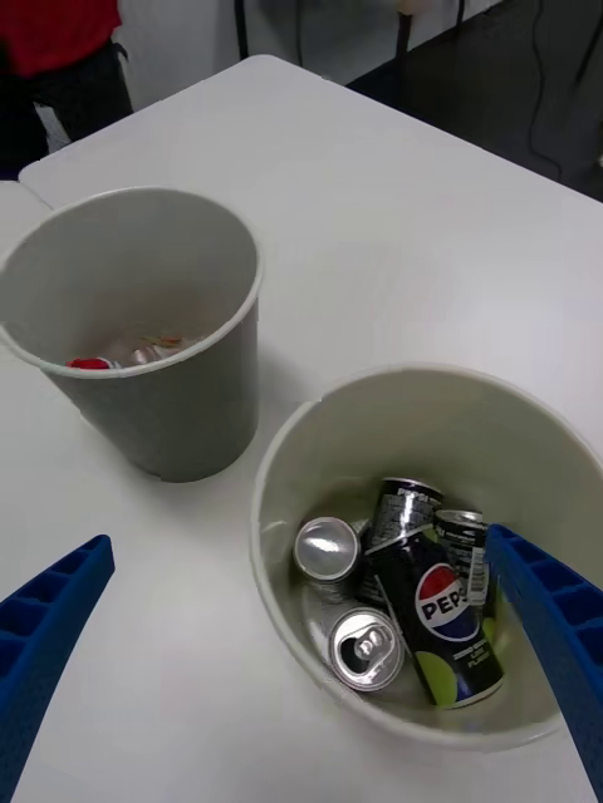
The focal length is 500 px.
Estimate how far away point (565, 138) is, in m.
2.37
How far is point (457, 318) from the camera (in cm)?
64.3
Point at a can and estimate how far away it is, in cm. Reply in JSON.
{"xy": [449, 648], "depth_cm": 30.8}
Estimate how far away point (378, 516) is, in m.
0.40
